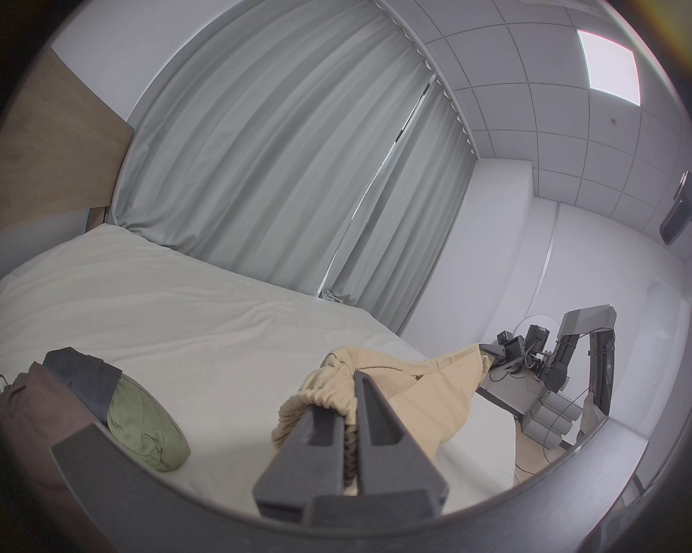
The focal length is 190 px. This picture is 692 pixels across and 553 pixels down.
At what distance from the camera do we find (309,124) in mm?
910

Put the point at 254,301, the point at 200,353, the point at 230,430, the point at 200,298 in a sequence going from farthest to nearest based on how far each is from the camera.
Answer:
the point at 254,301 → the point at 200,298 → the point at 200,353 → the point at 230,430

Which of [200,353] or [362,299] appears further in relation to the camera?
[362,299]

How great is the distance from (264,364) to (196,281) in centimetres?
49.1

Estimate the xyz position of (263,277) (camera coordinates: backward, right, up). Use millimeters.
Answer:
(-1150, -532, -5)

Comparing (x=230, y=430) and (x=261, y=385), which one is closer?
(x=230, y=430)

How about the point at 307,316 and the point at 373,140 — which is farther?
the point at 373,140

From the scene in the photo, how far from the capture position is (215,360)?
1.183ft

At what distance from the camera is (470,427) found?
0.499 meters

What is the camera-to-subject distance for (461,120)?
163.8cm

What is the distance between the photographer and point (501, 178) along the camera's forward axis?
1.820m

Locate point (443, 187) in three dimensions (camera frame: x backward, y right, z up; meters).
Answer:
(-1.785, 1.063, 0.980)

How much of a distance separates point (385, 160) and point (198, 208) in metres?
1.341

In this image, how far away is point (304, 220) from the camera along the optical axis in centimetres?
115.3

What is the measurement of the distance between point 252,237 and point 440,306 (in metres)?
2.030

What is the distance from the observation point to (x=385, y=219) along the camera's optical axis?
1475 mm

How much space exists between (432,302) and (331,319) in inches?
59.69

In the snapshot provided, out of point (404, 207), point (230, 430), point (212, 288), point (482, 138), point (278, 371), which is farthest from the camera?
point (482, 138)

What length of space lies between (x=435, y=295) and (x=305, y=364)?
1965 millimetres

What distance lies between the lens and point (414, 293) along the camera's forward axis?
6.925 ft

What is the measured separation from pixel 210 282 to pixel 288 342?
45.7 centimetres

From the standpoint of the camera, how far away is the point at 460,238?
2.058 m

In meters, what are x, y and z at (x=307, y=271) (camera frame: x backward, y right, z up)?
(-1.311, -0.269, 0.040)
